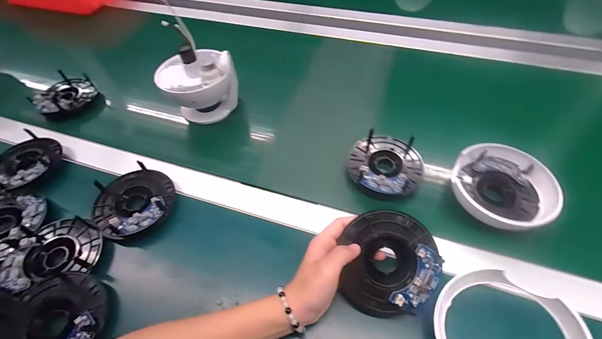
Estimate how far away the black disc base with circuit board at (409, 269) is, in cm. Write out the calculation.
Opposite edges: (388, 210), (388, 318)
True size: about 11.2 cm
Apparent size = 318 - 210 = 108 px
Focal length: about 290 px
Distance from the camera = focal length * true size / apparent size = 290 * 11.2 / 108 = 30.1 cm
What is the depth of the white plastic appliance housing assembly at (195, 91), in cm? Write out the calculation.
Opposite edges: (154, 82), (238, 82)
True size: about 14.1 cm
Apparent size = 238 - 154 = 84 px
Distance from the camera = focal length * true size / apparent size = 290 * 14.1 / 84 = 48.7 cm
